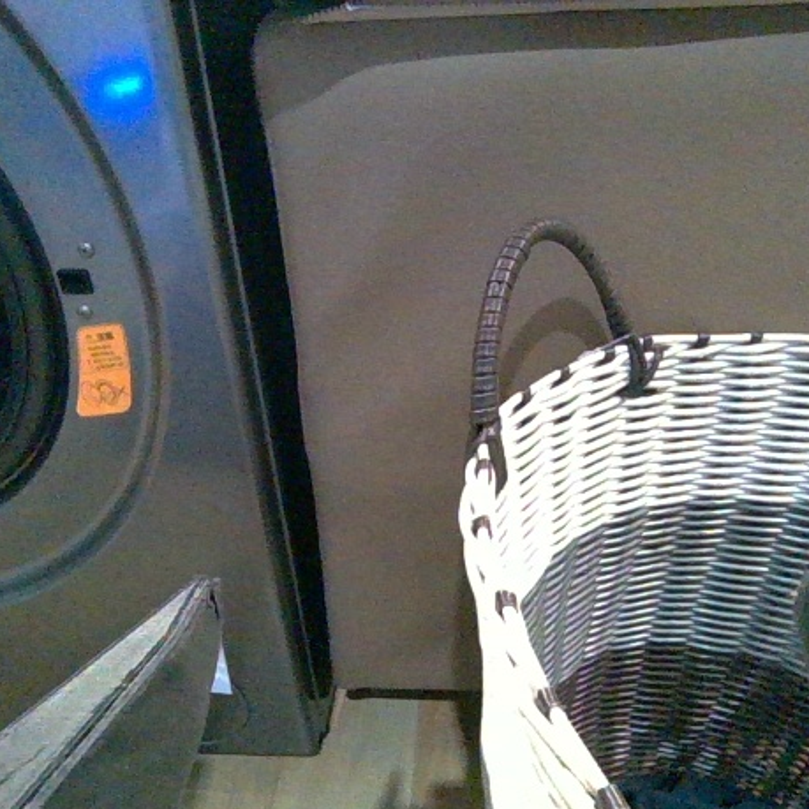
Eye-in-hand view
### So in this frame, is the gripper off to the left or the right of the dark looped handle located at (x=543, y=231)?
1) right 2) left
2)

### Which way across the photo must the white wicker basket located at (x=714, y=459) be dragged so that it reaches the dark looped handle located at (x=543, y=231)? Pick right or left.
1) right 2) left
2)

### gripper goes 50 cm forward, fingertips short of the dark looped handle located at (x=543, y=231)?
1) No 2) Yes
1)

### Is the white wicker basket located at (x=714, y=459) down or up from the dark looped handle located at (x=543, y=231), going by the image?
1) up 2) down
2)

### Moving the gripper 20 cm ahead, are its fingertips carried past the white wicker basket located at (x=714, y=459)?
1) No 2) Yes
1)

